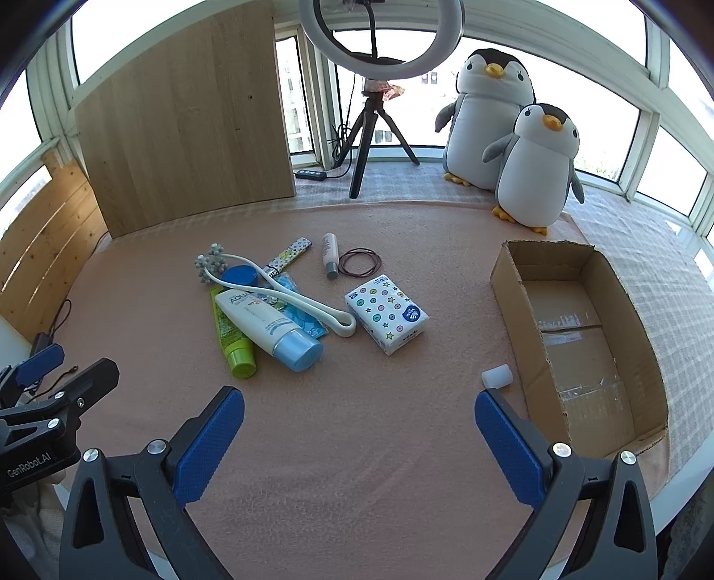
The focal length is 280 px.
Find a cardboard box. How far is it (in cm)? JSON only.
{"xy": [591, 377], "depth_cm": 22.7}
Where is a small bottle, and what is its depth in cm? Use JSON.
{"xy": [330, 256], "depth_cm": 34.2}
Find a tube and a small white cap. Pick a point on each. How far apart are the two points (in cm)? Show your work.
Tube: at (263, 325), depth ≈ 26.2 cm
Small white cap: at (496, 377), depth ≈ 23.9 cm
Gap in the image plane ≈ 23.4 cm
Depth gap = 26.2 - 23.9 = 2.3 cm
Total distance = √(gap in the image plane² + depth gap²) = √(23.4² + 2.3²) = 23.5 cm
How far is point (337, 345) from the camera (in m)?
0.287
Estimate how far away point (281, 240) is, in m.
0.398
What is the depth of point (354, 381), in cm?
26.2
